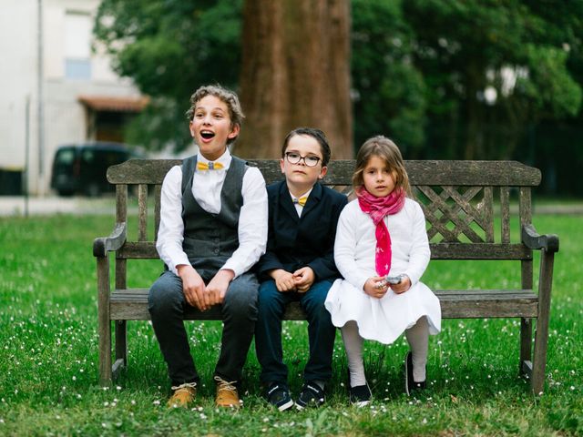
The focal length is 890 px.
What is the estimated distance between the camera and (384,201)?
4.54 meters

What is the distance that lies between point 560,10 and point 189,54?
386 inches

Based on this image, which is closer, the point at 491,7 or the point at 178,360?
the point at 178,360

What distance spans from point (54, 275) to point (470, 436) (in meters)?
5.76

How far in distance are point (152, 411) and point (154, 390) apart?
1.72 ft

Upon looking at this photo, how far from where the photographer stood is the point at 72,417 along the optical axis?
156 inches

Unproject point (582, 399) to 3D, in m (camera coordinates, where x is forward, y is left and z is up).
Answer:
(4.43, -1.44, -0.90)

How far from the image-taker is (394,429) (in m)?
3.88

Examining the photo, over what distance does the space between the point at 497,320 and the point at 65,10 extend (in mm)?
28902

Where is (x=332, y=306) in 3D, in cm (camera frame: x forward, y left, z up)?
(430, -20, -42)

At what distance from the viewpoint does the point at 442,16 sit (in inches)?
889

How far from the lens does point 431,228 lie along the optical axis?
5.07 m

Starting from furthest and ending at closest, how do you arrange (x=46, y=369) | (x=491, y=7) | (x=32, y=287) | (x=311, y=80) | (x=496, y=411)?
(x=491, y=7) → (x=311, y=80) → (x=32, y=287) → (x=46, y=369) → (x=496, y=411)

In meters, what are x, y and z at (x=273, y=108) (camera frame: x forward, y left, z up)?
(12.02, 0.24, 1.48)

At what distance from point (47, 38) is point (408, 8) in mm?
15086

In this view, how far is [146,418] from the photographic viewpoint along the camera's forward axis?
3.99 metres

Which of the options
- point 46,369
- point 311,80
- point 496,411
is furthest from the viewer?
point 311,80

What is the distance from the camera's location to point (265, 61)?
12.0m

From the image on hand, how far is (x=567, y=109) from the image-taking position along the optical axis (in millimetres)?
25625

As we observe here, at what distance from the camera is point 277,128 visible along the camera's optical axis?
12.0 meters

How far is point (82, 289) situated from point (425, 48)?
19962 millimetres

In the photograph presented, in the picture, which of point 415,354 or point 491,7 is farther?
point 491,7
